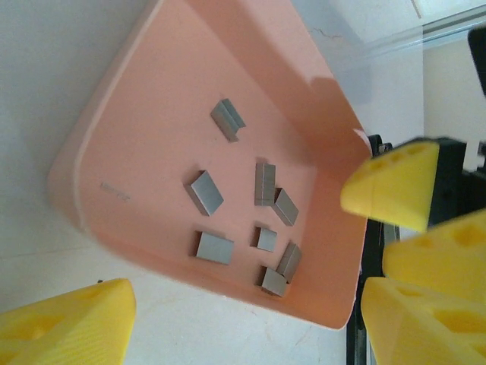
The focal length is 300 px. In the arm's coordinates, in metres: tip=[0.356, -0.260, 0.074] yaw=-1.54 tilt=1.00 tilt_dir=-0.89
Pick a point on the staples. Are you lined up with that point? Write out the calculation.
Staples: at (206, 192)
Spot straight below the gripper: (153, 272)
Offset right in the image ~ 0.028 m
Offset up in the image ~ 0.034 m
Image right, in the arm's axes = (cos(yaw), sin(yaw)) = (cos(-1.54), sin(-1.54)) = (0.031, -1.000)
Image up, in the arm's axes = (-sin(yaw), cos(yaw)) = (1.000, 0.031)
Move = offset right * image right + offset up * image up = 0.028 * (0.031, -1.000) + 0.034 * (1.000, 0.031) = (0.035, -0.027) m
Target = tip + move = (0.356, -0.260) + (0.035, -0.027) = (0.391, -0.287) m
Length of the move = sqrt(0.035**2 + (-0.027)**2) = 0.044 m
Lined up (within 0.02 m)? 0.044 >= 0.02, so no
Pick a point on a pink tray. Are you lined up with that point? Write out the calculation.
Pink tray: at (122, 137)
Spot straight below the gripper: (153, 272)
Offset right in the image ~ -0.014 m
Offset up in the image ~ 0.055 m
Image right, in the arm's axes = (cos(yaw), sin(yaw)) = (cos(-1.54), sin(-1.54)) = (0.031, -1.000)
Image up, in the arm's axes = (-sin(yaw), cos(yaw)) = (1.000, 0.031)
Move = offset right * image right + offset up * image up = -0.014 * (0.031, -1.000) + 0.055 * (1.000, 0.031) = (0.055, 0.016) m
Target = tip + move = (0.356, -0.260) + (0.055, 0.016) = (0.411, -0.244) m
Length of the move = sqrt(0.055**2 + 0.016**2) = 0.057 m
Lined up (within 0.02 m)? 0.057 >= 0.02, so no
